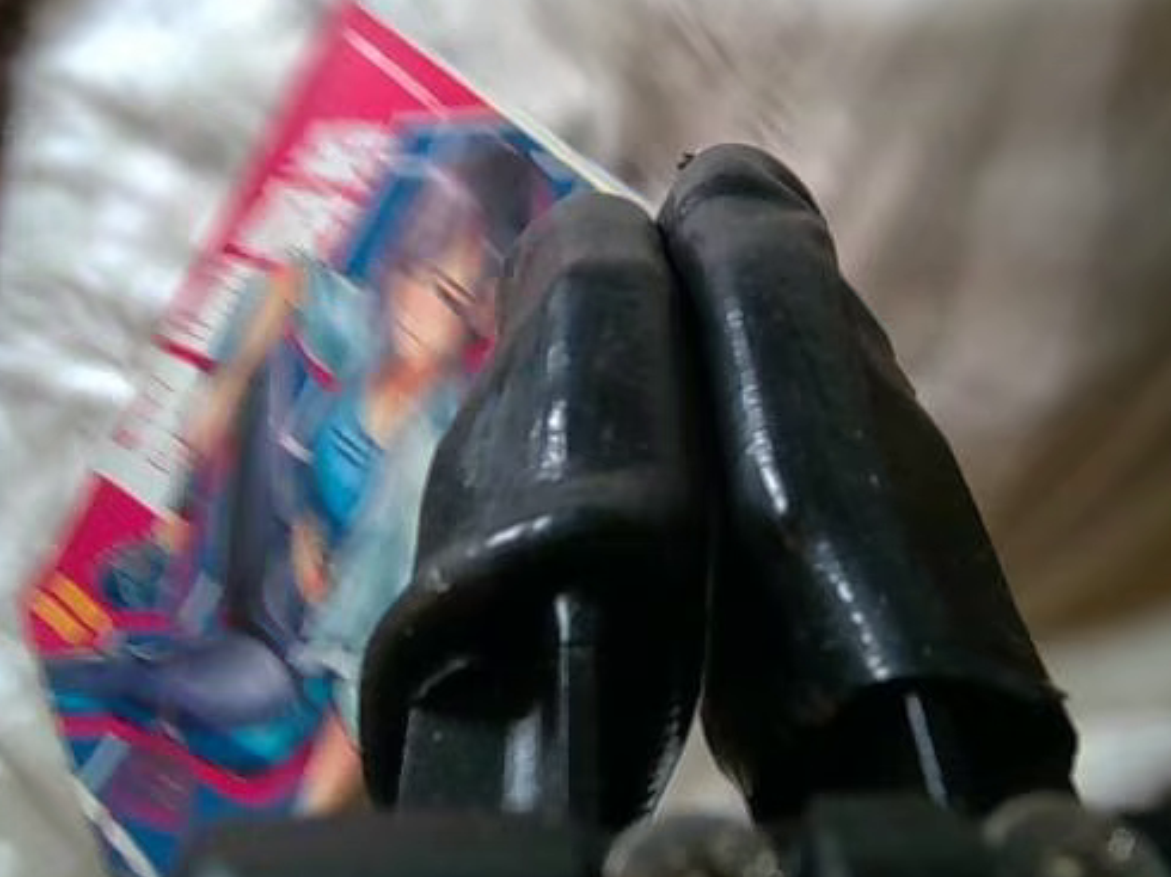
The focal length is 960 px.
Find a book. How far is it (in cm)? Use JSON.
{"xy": [240, 517], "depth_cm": 22.5}
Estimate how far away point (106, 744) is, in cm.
23.1
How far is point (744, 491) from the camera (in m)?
0.061
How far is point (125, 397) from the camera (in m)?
0.292
